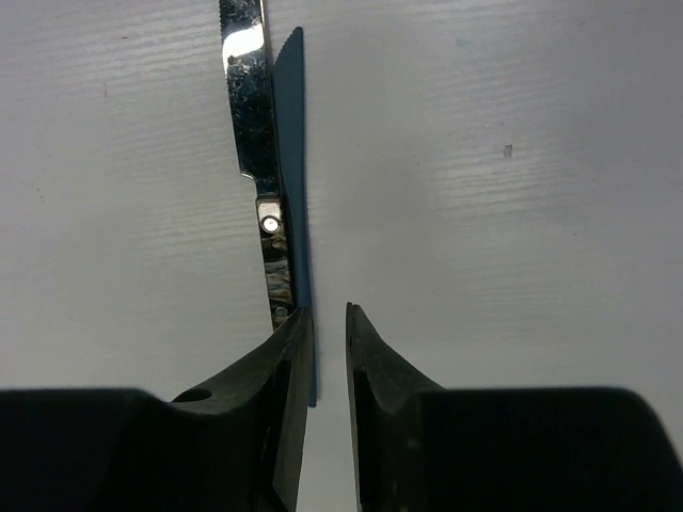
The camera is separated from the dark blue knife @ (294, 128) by 17 centimeters.
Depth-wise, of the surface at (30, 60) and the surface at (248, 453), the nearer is the surface at (248, 453).
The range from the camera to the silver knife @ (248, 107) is 17 centimeters.
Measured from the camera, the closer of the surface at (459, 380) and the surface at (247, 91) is the surface at (247, 91).
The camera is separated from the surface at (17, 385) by 26 centimeters.
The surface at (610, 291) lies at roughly 20 centimeters from the camera.
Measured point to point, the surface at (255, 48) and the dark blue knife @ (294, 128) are 3 centimeters apart.
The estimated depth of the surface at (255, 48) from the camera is 16 centimeters.
